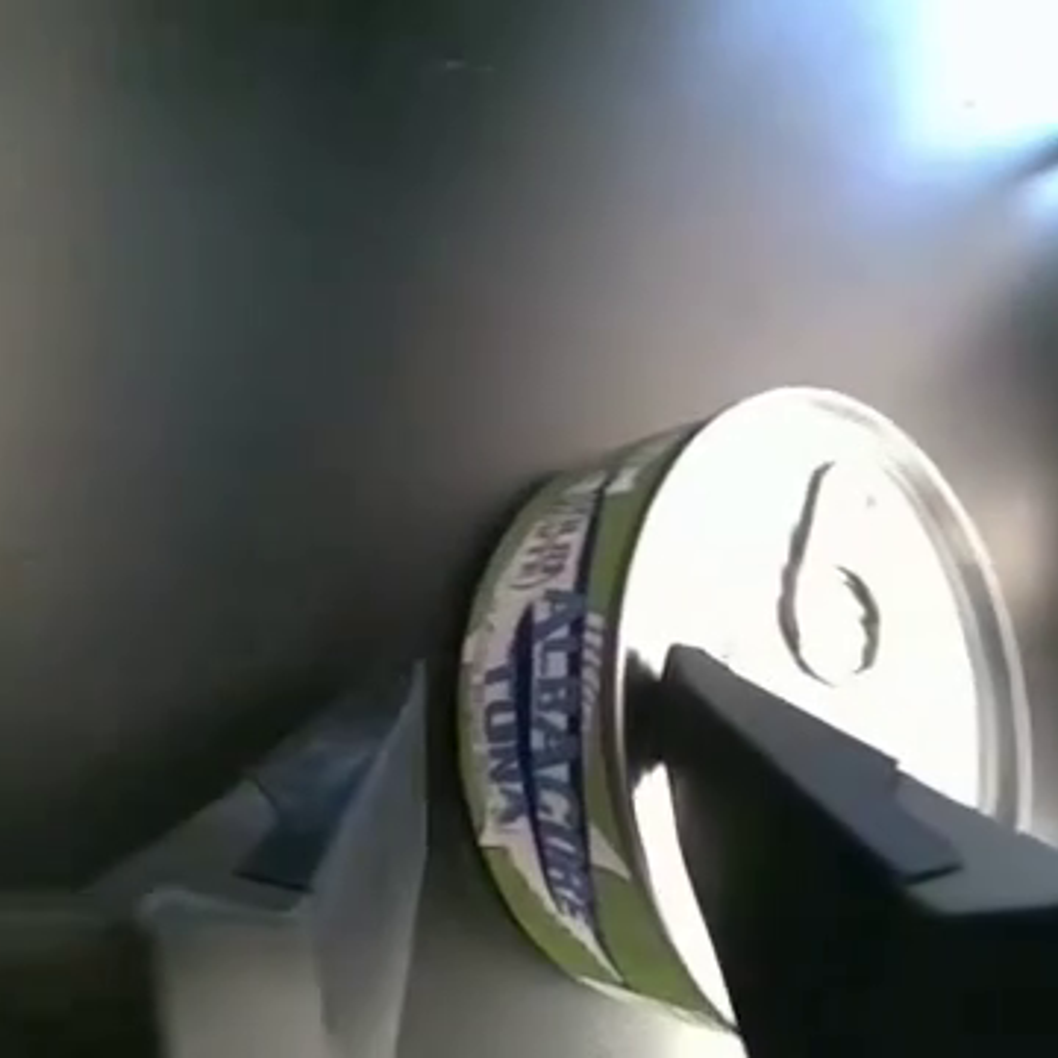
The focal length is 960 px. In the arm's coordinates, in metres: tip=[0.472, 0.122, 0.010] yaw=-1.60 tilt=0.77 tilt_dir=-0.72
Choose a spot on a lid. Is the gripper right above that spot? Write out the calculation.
Lid: pixel (830, 592)
Spot straight below the gripper: (554, 691)
Gap right in the picture ≈ 0.033 m
Gap up in the picture ≈ 0.012 m
Picture right, in the arm's axes = (cos(yaw), sin(yaw)) = (cos(-1.60), sin(-1.60)) = (-0.029, -1.000)
Picture up, in the arm's axes = (-sin(yaw), cos(yaw)) = (1.000, -0.029)
Move = gap right × picture right + gap up × picture up = 0.033 × (-0.029, -1.000) + 0.012 × (1.000, -0.029) = (0.011, -0.033) m
Goal = tip + move = (0.472, 0.122) + (0.011, -0.033) = (0.483, 0.089) m
Length of the move = √(0.011² + (-0.033)²) = 0.035 m
Lined up (within 0.02 m)? 0.035 ≥ 0.02, so no
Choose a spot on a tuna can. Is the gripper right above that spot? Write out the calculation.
Tuna can: pixel (536, 739)
Spot straight below the gripper: (554, 691)
Gap right in the picture ≈ -0.004 m
Gap up in the picture ≈ -0.005 m
Picture right, in the arm's axes = (cos(yaw), sin(yaw)) = (cos(-1.60), sin(-1.60)) = (-0.029, -1.000)
Picture up, in the arm's axes = (-sin(yaw), cos(yaw)) = (1.000, -0.029)
Move = gap right × picture right + gap up × picture up = -0.004 × (-0.029, -1.000) + (-0.005) × (1.000, -0.029) = (-0.005, 0.004) m
Goal = tip + move = (0.472, 0.122) + (-0.005, 0.004) = (0.467, 0.126) m
Length of the move = √((-0.005)² + 0.004²) = 0.006 m
Lined up (within 0.02 m)? 0.006 < 0.02, so yes
